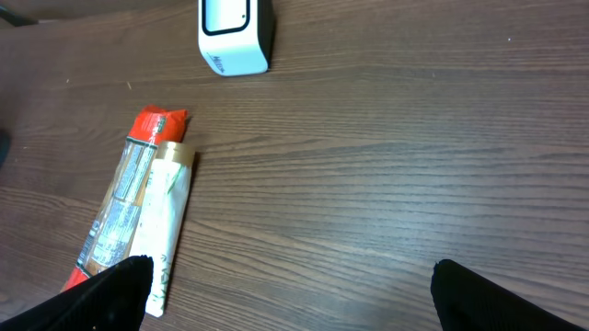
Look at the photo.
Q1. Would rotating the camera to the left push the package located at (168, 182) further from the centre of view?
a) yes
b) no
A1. b) no

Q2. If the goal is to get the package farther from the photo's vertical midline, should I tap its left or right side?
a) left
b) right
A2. b) right

